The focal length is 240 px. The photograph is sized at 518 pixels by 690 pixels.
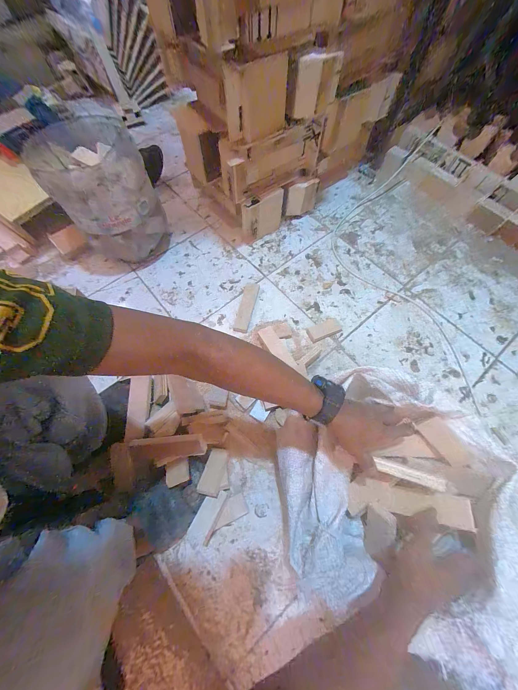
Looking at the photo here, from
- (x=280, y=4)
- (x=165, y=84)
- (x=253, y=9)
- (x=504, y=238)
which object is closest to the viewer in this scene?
(x=253, y=9)

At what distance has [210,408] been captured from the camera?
55.9 centimetres

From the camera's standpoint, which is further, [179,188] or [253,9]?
[179,188]

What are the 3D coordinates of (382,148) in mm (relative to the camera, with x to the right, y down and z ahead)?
(454, -720, 868)

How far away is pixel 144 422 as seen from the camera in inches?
20.05

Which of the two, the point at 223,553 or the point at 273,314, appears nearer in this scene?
the point at 223,553

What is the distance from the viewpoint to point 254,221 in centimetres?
73.9

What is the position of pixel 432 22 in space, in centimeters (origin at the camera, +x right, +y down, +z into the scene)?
(43.7, -81.0, 59.4)

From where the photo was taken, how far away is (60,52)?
1003 mm

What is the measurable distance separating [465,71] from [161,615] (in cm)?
155.5

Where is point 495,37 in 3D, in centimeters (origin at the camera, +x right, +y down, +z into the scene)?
(64.4, -83.6, 64.2)

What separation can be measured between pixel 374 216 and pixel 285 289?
44.6 cm

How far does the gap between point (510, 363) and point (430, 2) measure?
2.933 feet

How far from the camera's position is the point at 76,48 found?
1007mm

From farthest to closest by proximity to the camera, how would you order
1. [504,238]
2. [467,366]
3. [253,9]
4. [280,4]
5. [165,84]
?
[165,84] > [504,238] > [467,366] > [280,4] > [253,9]

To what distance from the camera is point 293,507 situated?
15.88 inches

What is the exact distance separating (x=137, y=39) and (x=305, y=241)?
92.2cm

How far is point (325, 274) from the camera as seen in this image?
0.735 metres

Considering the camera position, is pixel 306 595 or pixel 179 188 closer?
pixel 306 595

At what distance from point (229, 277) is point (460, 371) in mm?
685

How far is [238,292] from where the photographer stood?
71.9 cm

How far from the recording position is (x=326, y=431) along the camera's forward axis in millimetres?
419

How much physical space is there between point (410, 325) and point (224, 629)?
0.788 m
